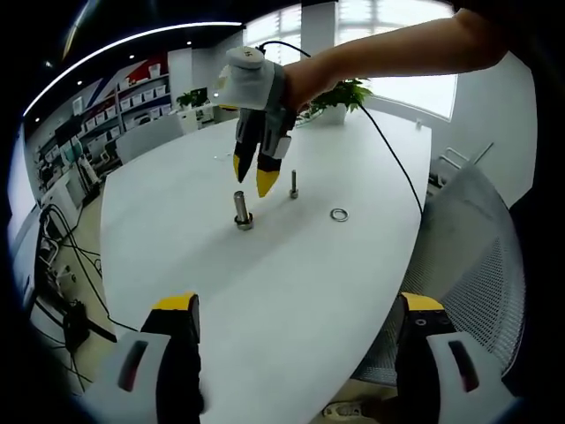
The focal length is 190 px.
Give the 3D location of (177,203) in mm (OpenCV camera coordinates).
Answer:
(-267, -30, 372)

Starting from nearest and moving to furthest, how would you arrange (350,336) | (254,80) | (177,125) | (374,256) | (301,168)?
1. (254,80)
2. (350,336)
3. (374,256)
4. (301,168)
5. (177,125)

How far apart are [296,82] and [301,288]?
26.0 cm

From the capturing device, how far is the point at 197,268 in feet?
0.81

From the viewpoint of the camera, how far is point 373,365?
0.477 feet

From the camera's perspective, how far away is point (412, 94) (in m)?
1.79

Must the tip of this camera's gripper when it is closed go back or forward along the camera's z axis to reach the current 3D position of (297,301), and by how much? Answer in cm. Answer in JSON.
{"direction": "forward", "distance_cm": 10.1}

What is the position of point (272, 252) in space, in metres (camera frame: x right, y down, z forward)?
(-0.031, 0.054, 0.277)

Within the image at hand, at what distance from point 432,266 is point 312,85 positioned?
32.2 centimetres

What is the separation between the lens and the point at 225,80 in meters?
0.15

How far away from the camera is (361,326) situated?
186 millimetres

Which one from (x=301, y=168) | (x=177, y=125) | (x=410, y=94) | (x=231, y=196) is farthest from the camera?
(x=410, y=94)

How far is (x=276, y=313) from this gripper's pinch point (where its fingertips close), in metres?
0.11

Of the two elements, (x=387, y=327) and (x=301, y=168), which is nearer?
(x=387, y=327)

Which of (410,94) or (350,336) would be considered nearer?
(350,336)

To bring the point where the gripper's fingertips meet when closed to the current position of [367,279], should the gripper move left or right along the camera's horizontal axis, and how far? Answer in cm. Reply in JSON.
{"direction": "right", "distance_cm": 10.2}

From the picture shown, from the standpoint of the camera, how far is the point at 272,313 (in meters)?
0.20

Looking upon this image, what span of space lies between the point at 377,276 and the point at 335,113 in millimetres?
901

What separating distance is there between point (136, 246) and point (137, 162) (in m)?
0.64

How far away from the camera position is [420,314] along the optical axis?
7.0cm

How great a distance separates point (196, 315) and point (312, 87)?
251 mm

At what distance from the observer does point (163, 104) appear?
3035 mm

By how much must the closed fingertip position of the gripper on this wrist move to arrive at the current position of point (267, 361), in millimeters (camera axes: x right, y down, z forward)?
(-31, 99, 41)

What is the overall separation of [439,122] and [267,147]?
2.78 metres

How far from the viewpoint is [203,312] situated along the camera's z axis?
19.6 cm

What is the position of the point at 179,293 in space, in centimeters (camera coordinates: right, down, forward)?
(-15.9, 10.9, 21.2)

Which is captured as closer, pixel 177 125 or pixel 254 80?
pixel 254 80
